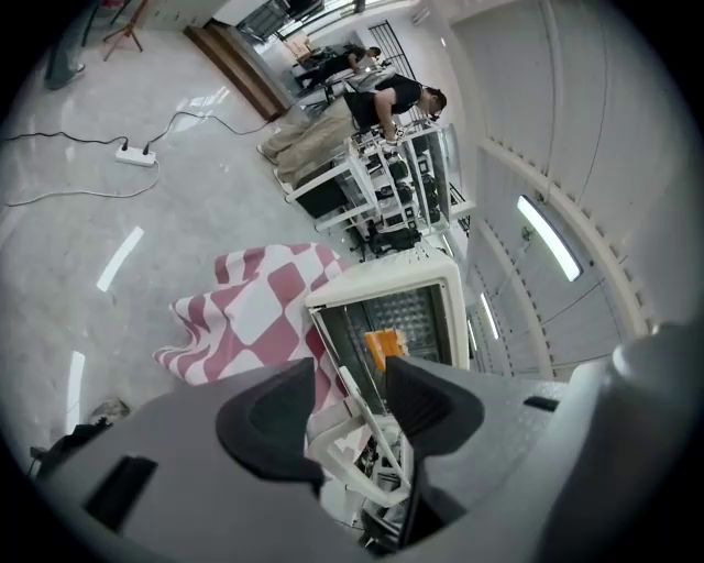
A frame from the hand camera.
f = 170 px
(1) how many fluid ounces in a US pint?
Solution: 16 fluid ounces.
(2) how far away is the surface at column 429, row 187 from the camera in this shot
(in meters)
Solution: roughly 2.29 meters
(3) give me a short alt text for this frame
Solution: Fisheye view past a gripper's dark fingertips toward an open white appliance on a checked cloth, with people working in the background.
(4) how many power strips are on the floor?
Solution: There is one power strip on the floor.
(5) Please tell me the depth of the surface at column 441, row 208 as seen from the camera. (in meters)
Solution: roughly 2.89 meters
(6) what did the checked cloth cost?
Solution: Can't tell its price from a photo.
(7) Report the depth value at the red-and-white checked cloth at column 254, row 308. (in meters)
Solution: roughly 0.22 meters
